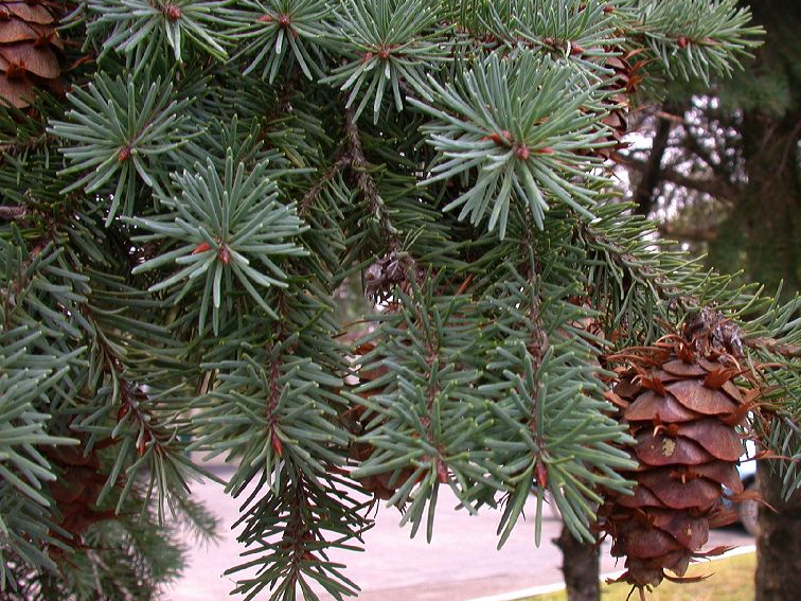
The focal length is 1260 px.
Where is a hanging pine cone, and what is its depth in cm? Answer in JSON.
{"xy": [676, 457], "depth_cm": 33.9}
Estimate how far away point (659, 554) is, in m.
0.340
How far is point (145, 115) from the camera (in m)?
0.337
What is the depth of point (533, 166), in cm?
33.3
